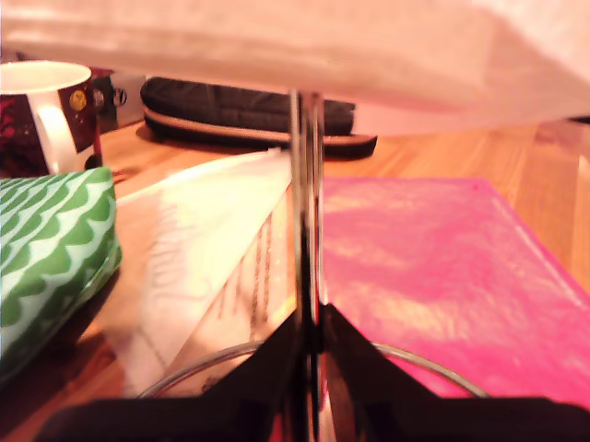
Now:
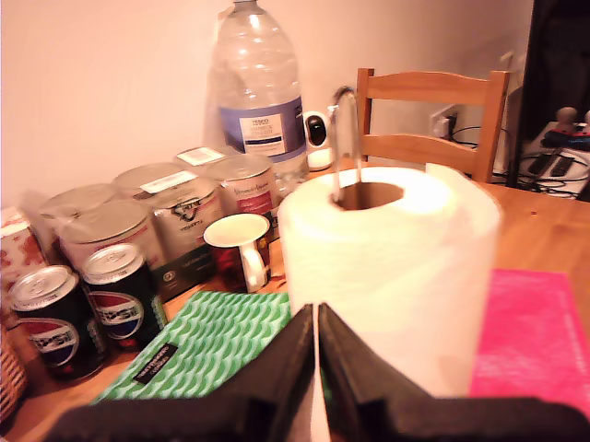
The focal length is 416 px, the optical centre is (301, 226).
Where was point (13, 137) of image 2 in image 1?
out of view
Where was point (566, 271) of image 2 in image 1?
[514, 176]
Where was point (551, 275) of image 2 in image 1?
[499, 179]
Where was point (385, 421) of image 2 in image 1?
on the gripper
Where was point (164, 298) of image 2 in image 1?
out of view
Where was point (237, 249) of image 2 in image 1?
[24, 100]
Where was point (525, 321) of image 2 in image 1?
[478, 230]
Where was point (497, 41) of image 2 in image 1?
out of view
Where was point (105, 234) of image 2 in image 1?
out of view
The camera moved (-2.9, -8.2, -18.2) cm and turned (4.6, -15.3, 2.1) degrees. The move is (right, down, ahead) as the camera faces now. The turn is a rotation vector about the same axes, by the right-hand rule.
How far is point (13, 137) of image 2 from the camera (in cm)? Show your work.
Match in image 1: out of view, so can't triangulate
Estimated depth ~ 56.8 cm
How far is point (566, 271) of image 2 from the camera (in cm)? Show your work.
Match in image 1: (514, 176)
Lens distortion: small
With the camera's turn undone = (514, 176) rotated by (-4.6, 15.3, -2.1) degrees = (676, 192)
Disparity in x = 676 - 566 = 110 px
Pixels from centre = 676 - 301 = 375 px
Depth = (focal length * move right - pixels from centre * move ahead) / disparity = (416 * (-2.9) - 375 * (-18.2)) / 110 = (-1206.4 - (-6825)) / 110 = 5618.6 / 110 = 51.1 cm
